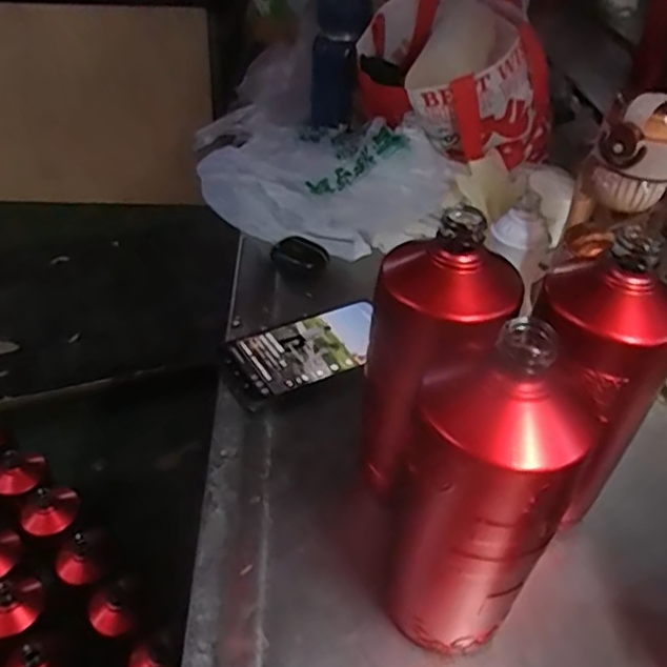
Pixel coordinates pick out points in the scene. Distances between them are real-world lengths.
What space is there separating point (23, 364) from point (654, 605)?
1516mm

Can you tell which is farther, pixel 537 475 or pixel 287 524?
pixel 287 524

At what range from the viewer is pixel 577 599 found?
43.1 centimetres

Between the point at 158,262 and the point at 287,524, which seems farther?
the point at 158,262

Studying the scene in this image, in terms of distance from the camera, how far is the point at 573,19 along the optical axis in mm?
1632

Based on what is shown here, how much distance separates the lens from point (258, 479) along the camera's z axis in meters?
0.477

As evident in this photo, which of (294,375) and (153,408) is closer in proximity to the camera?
(294,375)

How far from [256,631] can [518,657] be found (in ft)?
0.523

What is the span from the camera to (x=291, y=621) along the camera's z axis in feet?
1.316

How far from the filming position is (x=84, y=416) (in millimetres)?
1423

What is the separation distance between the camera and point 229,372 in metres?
0.555

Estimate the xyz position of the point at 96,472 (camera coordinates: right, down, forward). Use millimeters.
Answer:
(-522, 307, 1436)

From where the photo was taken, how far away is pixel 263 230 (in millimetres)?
760

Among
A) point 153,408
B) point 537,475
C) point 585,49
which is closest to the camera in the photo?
point 537,475

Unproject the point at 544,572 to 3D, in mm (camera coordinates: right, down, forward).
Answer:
(142, 162, 440)

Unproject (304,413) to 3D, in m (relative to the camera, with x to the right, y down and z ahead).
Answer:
(-0.024, 0.065, 0.530)

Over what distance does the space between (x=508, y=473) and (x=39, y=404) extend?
1315 millimetres

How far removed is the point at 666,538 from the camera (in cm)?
47.6

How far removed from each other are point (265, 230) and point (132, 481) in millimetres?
918

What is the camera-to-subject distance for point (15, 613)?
844 mm

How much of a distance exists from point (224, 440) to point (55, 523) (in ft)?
1.949

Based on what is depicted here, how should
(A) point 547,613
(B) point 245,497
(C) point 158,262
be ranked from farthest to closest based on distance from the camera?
(C) point 158,262 → (B) point 245,497 → (A) point 547,613

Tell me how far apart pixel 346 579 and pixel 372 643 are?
0.153 ft
